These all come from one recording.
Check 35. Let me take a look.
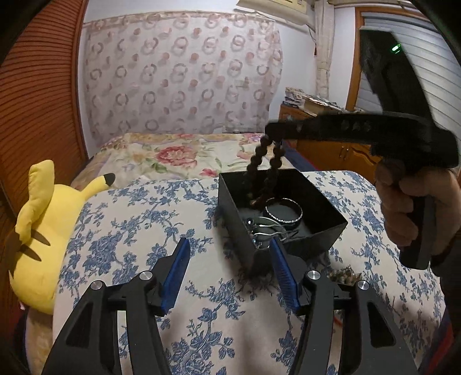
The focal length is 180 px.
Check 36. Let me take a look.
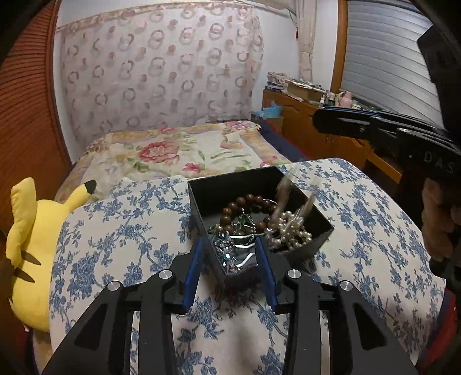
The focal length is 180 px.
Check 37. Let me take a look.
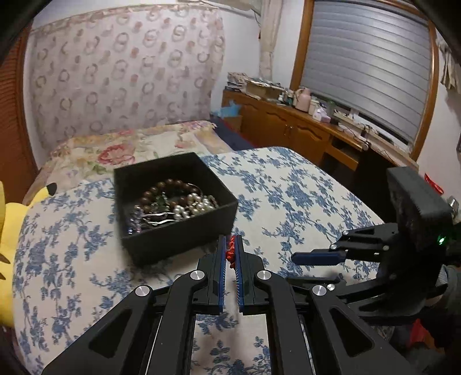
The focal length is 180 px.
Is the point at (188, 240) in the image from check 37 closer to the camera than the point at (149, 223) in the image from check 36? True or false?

true

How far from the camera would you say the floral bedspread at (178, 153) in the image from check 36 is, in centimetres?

96 cm

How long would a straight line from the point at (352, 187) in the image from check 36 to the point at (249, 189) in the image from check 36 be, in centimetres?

26 cm

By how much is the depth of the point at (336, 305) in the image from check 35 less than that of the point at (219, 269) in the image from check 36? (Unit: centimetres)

8 cm

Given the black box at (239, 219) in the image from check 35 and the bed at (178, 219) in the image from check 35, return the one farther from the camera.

the bed

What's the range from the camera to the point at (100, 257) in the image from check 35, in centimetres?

17 cm

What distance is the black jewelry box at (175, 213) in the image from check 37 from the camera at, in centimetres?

21 cm

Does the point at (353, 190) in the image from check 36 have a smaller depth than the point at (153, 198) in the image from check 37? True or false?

false

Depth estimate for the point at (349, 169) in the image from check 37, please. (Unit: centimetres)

109 cm

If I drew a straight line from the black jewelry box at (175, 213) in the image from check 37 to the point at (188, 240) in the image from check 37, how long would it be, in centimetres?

4 cm

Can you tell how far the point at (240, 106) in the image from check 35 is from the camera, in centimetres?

191 cm

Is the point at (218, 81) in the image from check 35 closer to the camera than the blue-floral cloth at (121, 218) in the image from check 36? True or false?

false

